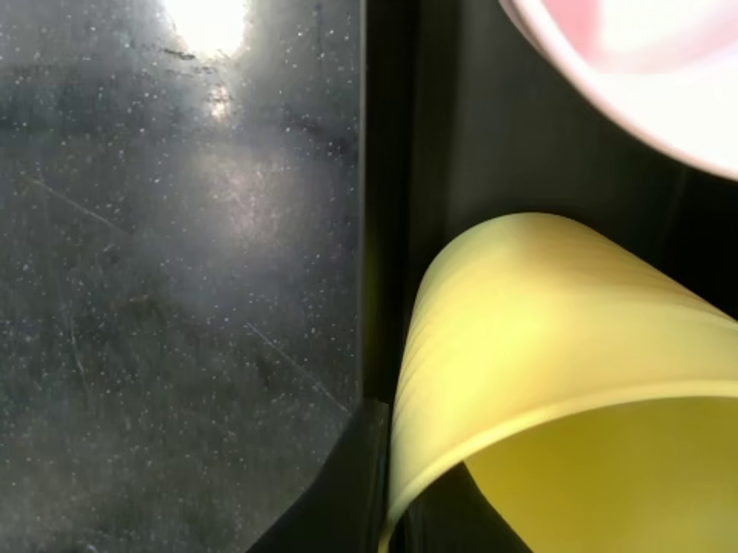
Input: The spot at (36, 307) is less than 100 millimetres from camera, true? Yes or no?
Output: No.
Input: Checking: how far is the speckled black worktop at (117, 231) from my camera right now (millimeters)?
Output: 149 millimetres.
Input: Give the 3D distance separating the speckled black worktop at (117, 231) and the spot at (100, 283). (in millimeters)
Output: 20 millimetres.
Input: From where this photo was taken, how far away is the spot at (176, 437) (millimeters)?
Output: 183 millimetres.
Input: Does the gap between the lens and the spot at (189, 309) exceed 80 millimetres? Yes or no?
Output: Yes.
